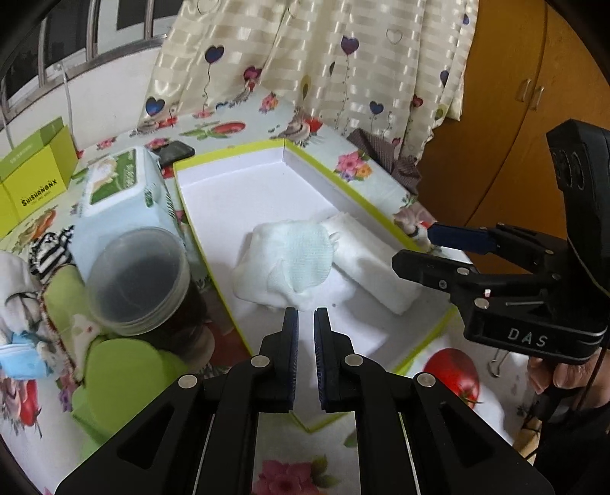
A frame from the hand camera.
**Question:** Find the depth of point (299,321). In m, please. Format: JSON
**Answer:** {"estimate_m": 0.17}

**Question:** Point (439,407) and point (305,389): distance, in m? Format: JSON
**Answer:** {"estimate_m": 0.10}

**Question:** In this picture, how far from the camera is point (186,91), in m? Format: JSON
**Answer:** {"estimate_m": 0.37}

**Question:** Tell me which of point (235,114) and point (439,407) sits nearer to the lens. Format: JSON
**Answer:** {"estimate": "point (439,407)"}

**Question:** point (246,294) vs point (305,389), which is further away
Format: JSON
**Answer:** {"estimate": "point (246,294)"}

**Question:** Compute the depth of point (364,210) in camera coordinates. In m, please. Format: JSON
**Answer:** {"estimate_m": 0.22}

